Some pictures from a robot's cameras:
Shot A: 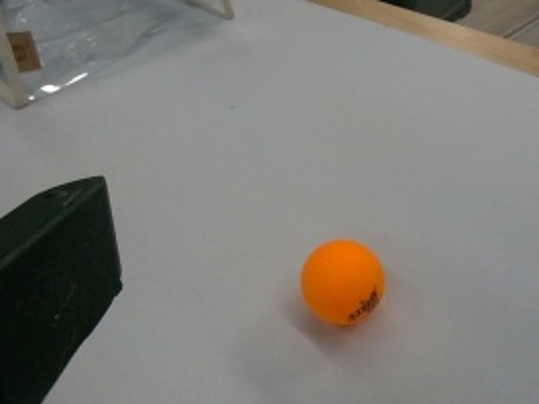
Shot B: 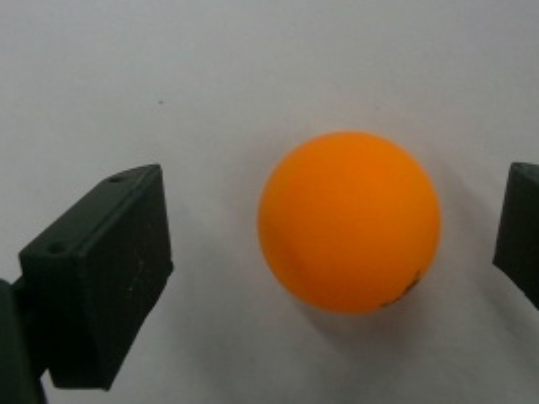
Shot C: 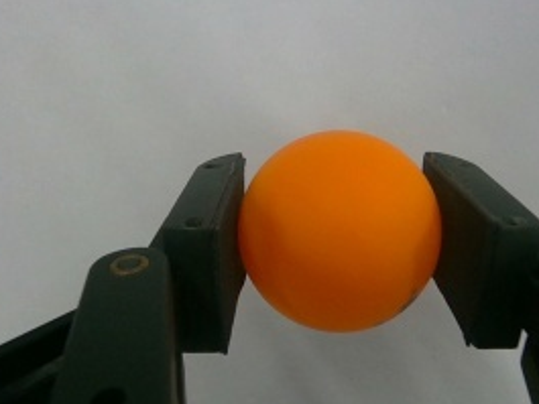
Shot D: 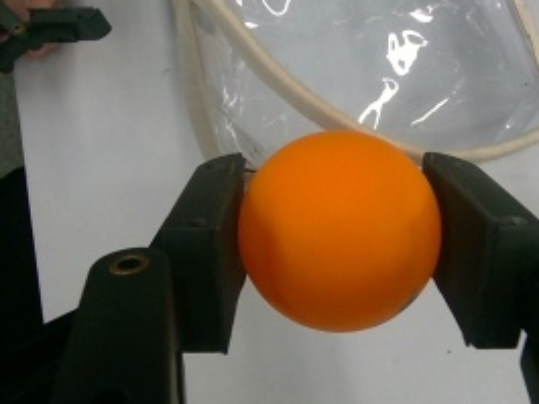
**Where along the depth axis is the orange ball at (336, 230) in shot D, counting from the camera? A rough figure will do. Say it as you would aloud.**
Three inches.

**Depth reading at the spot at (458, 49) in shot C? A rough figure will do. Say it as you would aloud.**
Five inches.

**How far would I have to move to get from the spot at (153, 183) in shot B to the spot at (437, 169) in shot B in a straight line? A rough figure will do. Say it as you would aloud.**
Three inches.

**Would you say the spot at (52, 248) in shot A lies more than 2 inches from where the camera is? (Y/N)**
Y.

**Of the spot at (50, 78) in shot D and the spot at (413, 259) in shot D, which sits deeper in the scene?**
The spot at (50, 78) in shot D.

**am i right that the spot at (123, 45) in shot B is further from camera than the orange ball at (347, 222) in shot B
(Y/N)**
Y.

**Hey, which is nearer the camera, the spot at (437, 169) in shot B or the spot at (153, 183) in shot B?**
The spot at (153, 183) in shot B.

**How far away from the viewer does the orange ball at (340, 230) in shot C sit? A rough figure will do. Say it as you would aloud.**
Three inches.

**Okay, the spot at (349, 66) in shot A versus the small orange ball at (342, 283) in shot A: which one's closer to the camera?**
The small orange ball at (342, 283) in shot A.

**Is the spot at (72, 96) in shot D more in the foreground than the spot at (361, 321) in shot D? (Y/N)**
N.

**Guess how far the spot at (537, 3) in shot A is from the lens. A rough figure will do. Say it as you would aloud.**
Eighty-six inches.

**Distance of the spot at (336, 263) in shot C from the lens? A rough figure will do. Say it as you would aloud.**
Three inches.

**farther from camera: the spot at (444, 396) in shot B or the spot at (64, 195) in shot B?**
The spot at (64, 195) in shot B.

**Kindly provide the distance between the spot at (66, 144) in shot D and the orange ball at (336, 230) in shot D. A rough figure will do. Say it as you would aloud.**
Thirteen inches.

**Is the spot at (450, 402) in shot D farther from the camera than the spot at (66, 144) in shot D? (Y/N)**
N.

